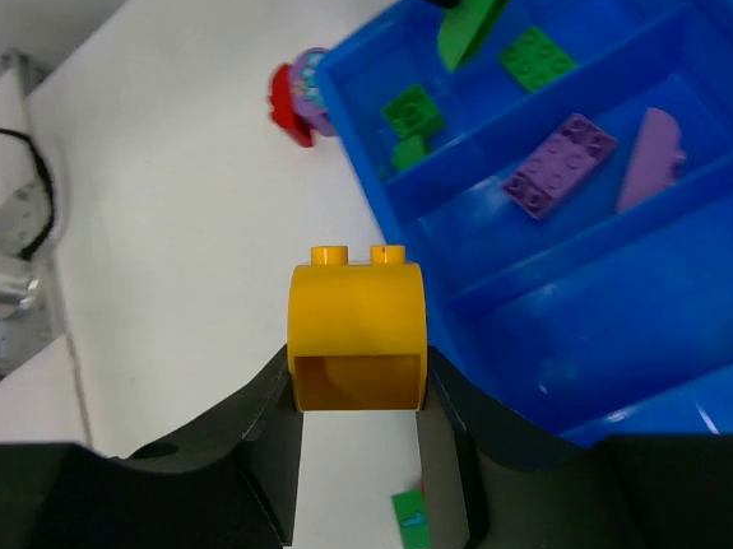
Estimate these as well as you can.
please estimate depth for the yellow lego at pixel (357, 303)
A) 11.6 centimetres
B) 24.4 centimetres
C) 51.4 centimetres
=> A)
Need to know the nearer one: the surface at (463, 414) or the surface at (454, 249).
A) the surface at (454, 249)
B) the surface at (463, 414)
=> B)
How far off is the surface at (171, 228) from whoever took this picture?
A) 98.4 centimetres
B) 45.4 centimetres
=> B)
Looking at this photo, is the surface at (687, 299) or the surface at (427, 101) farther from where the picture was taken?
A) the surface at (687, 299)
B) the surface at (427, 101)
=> B)
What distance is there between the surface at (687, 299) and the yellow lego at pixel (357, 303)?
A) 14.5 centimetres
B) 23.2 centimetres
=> B)
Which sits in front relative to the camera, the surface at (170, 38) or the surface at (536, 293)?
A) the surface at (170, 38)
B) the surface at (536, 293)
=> B)
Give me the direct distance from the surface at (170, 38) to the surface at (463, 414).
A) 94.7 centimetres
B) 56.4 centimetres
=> B)
